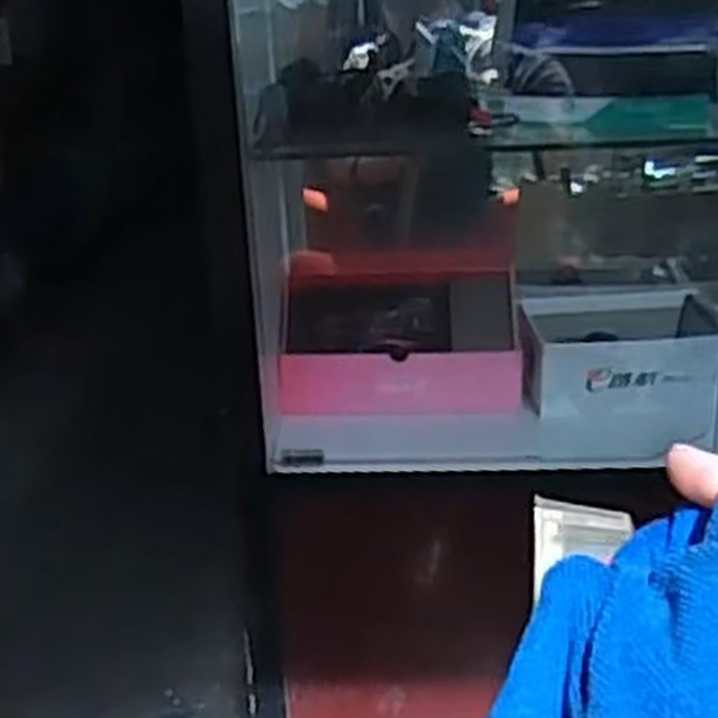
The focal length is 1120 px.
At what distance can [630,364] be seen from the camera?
1162 millimetres

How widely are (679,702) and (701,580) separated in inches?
1.14

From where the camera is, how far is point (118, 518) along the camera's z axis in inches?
84.13

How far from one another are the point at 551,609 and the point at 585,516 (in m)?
0.044

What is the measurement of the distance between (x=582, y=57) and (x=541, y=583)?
2.228m

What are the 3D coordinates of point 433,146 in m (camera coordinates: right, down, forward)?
(0.158, -0.445, 2.373)

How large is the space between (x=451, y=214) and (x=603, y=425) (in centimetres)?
136.9

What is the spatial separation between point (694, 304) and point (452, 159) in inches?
48.76

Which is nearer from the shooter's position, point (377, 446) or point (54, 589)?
point (377, 446)

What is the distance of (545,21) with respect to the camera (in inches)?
104.73

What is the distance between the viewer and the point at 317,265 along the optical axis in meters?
1.903

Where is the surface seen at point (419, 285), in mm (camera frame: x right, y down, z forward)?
(67, -80, 1237)

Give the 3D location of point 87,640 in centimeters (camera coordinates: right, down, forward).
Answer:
(-43.0, 44.6, 176.4)

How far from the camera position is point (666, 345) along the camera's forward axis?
1159 mm

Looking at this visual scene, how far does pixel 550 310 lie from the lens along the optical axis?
4.124ft

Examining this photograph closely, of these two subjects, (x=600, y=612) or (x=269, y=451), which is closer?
(x=600, y=612)

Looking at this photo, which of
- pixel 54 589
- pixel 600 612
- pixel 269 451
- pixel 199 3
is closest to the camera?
pixel 600 612

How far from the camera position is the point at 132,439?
2245mm

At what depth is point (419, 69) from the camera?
2213mm

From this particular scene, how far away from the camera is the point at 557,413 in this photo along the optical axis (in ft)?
3.817

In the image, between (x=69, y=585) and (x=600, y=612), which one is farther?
(x=69, y=585)

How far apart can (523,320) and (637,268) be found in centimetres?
30.5

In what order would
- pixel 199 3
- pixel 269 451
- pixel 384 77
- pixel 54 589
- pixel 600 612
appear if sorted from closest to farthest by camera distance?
pixel 600 612
pixel 199 3
pixel 269 451
pixel 54 589
pixel 384 77
